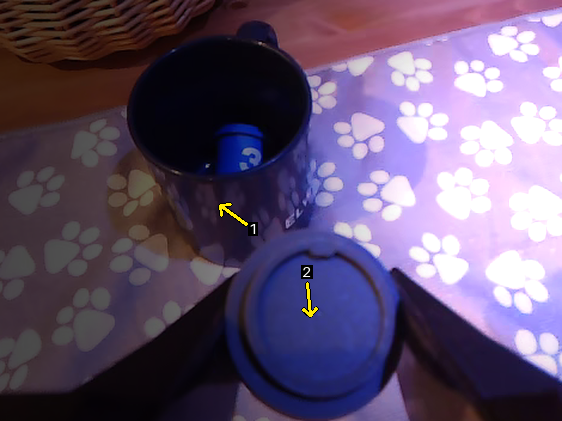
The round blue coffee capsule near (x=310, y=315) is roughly 3 centimetres across.
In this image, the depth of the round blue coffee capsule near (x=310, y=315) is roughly 10 centimetres.
